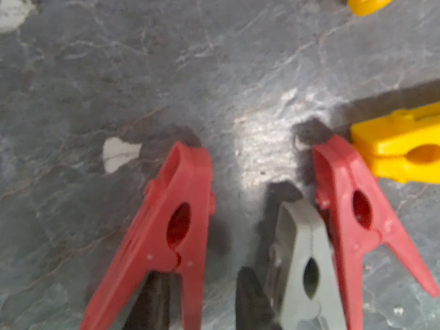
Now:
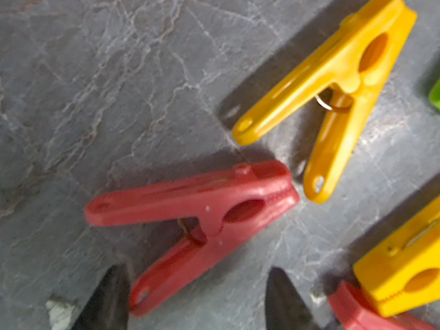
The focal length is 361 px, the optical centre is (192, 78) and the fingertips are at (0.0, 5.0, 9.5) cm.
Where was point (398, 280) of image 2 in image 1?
[405, 142]
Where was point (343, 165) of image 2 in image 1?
out of view
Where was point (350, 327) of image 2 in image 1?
[339, 170]
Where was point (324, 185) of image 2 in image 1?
[372, 0]
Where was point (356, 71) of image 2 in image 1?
out of view
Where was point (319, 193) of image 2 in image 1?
[364, 6]
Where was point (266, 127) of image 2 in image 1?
out of view
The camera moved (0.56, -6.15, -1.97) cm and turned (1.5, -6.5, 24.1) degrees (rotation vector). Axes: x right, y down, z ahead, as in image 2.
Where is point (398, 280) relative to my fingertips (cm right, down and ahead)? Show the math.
In image 1: (405, 142)
Lens distortion: small
Corrected for the turn = (405, 142) rotated by (-1.5, 6.5, -24.1) degrees = (474, 48)
Disparity in y = 48 - 280 = -232 px
Pixels from centre = 48 - 78 = -30 px
Depth = (focal length · move down - pixels from centre · move ahead) / disparity = (361 · (-6.15) - (-30) · (-1.97)) / (-232) = (-2220.15 - 59.1) / (-232) = -2279.25 / (-232) = 9.8 cm
Right of the camera ≈ 5.6 cm
Down from the camera ≈ 5.2 cm
From the fingertips = (right, down, depth) - fingertips = (5.6, 5.2, 9.8) - (0.0, 5.0, 9.5) = (5.6, 0.2, 0.3) cm
If I closed now, would that point be between the fingertips? no
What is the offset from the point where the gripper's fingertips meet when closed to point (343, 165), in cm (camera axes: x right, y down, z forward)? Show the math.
In image 1: out of view, so can't triangulate
Estimated depth ≈ 9.6 cm
Right of the camera = (x - centre x) · depth / focal length = (343 - 192) · 9.6 / 361 = 4.0 cm
Down from the camera = (y - centre y) · depth / focal length = (165 - 78) · 9.6 / 361 = 2.3 cm
From the fingertips = (right, down, depth) - fingertips = (4.0, 2.3, 9.6) - (0.0, 5.0, 9.5) = (4.0, -2.7, 0.1) cm
If I closed now, would that point be between the fingertips? no
